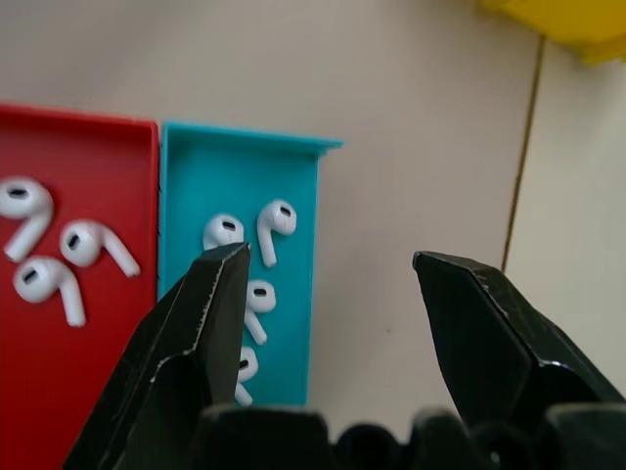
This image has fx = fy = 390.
Please give distance of the spot at 271,225 from the spot at 282,322. (in cm) 4.4 centimeters
Which is nearer to us in this shot, the spot at 62,295 or the spot at 552,335? the spot at 552,335
How far does the spot at 191,309 lie from the point of view of this shot, in cm? 6.7 centimeters
distance from camera to the spot at 54,273, in cm? 13.5 centimeters
From where this photo was taken, how far away is the spot at 271,225, in cm? 16.1 centimeters
In this picture, how far from the camera is the spot at 282,322, in cm? 17.1 centimeters
